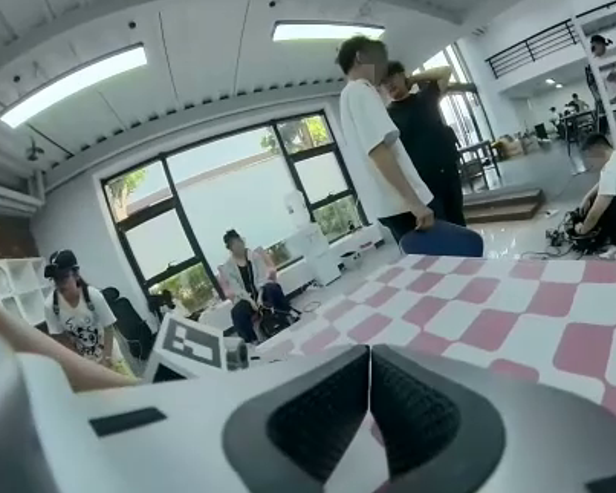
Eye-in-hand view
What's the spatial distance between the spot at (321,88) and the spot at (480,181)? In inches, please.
130.4
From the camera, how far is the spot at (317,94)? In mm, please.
3255
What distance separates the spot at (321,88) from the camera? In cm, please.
326.9
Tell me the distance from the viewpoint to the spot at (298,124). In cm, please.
356.8
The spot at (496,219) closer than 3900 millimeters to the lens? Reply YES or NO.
YES.
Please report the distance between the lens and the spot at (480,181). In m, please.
3.380
